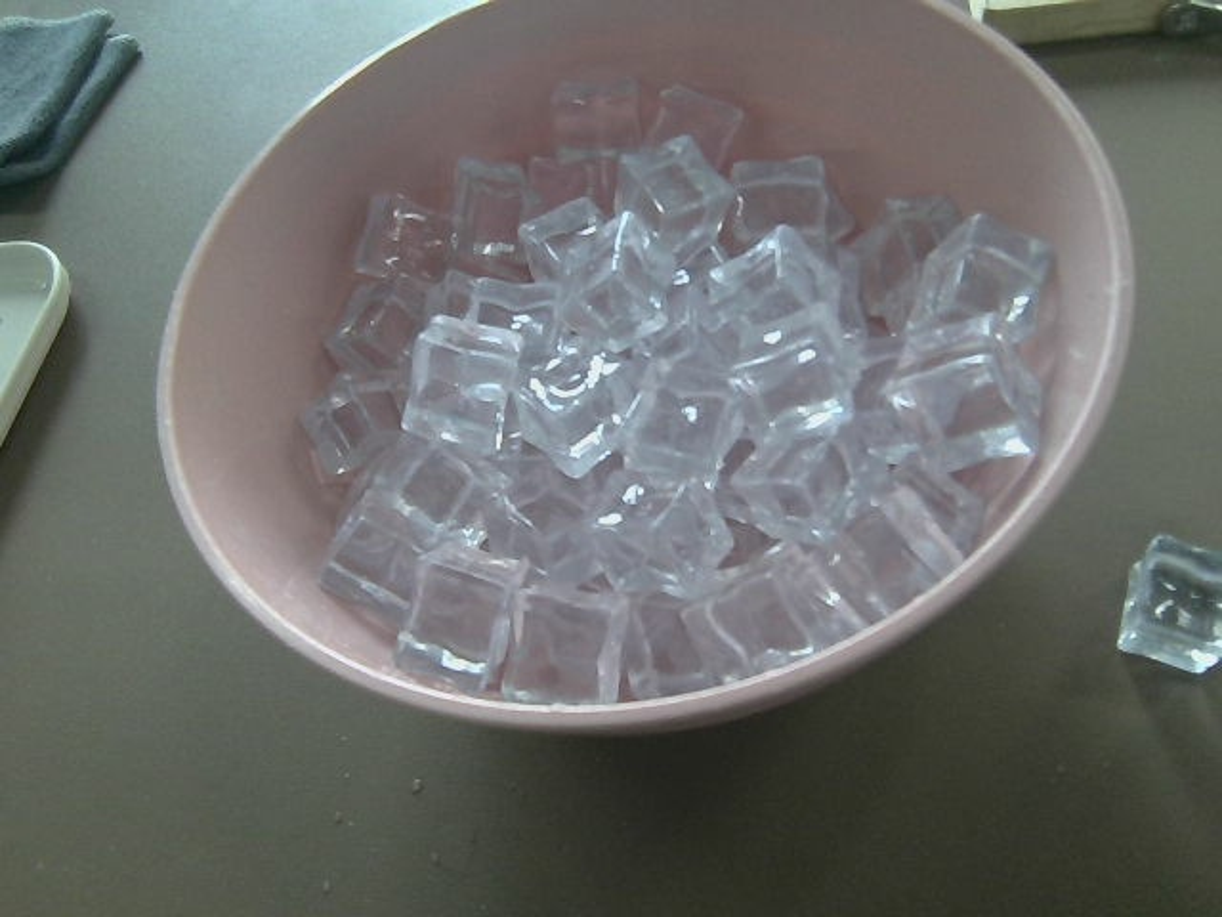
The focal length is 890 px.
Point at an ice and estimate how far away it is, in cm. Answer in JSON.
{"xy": [1173, 602], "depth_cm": 21.0}
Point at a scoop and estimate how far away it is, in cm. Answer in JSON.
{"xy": [35, 285], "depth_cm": 36.1}
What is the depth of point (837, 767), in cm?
21.9
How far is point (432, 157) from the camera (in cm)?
24.5
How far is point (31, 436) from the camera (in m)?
0.325
